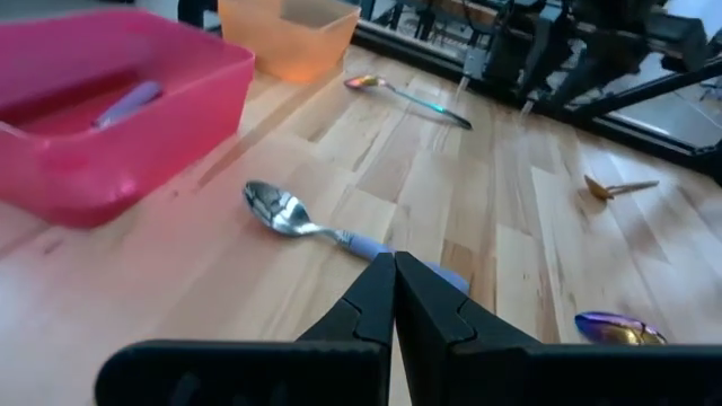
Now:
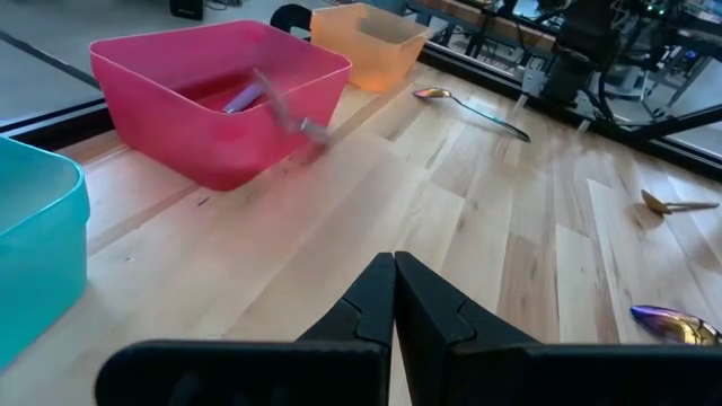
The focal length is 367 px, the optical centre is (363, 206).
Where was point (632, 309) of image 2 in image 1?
[576, 318]
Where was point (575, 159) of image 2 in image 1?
[519, 145]
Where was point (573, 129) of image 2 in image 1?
[517, 111]
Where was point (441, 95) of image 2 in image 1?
[376, 83]
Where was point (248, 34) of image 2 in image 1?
[131, 24]
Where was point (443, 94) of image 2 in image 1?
[378, 82]
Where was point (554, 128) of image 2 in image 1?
[497, 111]
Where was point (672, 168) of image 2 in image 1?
[615, 146]
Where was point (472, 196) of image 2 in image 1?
[404, 200]
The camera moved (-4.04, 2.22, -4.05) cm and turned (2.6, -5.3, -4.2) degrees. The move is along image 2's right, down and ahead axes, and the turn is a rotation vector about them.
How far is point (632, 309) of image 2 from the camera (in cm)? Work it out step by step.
In image 1: (576, 318)
Lens distortion: small
Without the rotation = (576, 318) rotated by (-2.6, 5.3, 4.2) degrees = (618, 362)
Shift in y = 362 - 309 = 53 px
Pixels from centre = 362 - 206 = 156 px
Depth = (focal length · move down - pixels from centre · move ahead) / shift = (367 · 2.22 - 156 · (-4.05)) / 53 = (814.74 - (-631.8)) / 53 = 1446.54 / 53 = 27.3 cm
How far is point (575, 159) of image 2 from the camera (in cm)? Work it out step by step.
In image 1: (519, 145)
Lens distortion: small
Without the rotation = (519, 145) rotated by (-2.6, 5.3, 4.2) degrees = (563, 173)
Shift in y = 173 - 159 = 14 px
Pixels from centre = 173 - 206 = -33 px
Depth = (focal length · move down - pixels from centre · move ahead) / shift = (367 · 2.22 - (-33) · (-4.05)) / 14 = (814.74 - 133.65) / 14 = 681.09 / 14 = 48.6 cm
